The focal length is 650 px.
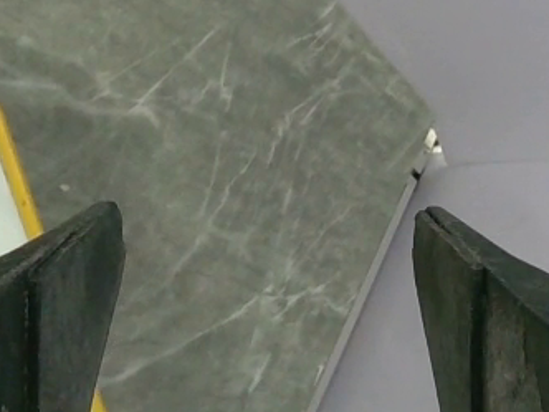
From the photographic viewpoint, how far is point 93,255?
123 mm

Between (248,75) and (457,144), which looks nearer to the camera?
(248,75)

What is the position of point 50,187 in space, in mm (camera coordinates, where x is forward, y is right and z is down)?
(414, -141, -12)

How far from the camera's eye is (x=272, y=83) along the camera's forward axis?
1.696 feet

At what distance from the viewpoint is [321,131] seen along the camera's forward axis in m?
0.550

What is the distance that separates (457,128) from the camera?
62.7cm

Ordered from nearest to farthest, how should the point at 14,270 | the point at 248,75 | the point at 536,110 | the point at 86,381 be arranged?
the point at 14,270
the point at 86,381
the point at 248,75
the point at 536,110

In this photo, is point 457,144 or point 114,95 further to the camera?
point 457,144

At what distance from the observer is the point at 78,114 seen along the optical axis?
0.423m

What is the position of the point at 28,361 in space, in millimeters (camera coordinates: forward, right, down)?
(94, -34, 21)

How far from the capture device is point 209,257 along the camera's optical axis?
485 mm

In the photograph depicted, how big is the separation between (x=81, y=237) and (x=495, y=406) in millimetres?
73

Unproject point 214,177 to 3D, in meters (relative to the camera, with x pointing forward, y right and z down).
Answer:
(0.487, -0.045, -0.022)

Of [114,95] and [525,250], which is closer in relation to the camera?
[114,95]

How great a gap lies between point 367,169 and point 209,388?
0.230 m

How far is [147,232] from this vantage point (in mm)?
455

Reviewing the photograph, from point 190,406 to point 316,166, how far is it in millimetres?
210

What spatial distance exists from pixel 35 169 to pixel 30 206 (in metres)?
0.152

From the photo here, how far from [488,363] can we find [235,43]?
429 mm

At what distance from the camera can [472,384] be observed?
0.351ft

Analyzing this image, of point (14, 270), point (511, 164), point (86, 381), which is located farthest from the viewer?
point (511, 164)

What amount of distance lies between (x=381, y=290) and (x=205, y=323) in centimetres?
20.2

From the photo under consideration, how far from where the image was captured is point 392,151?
60.3 centimetres
